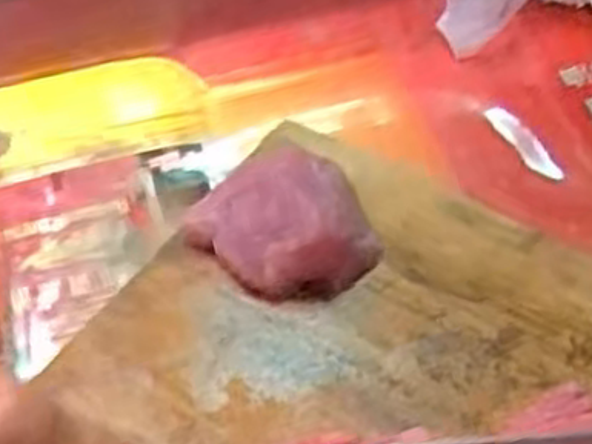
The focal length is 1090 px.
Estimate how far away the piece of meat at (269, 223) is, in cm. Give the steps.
Endpoints: (233, 171), (341, 294)
Real size ~ 7.5 cm
Size in the image = sqrt((341 - 233)**2 + (294 - 171)**2) = 164 px
Depth = focal length * real size / size in the image = 1090 * 7.5 / 164 = 49.8 cm
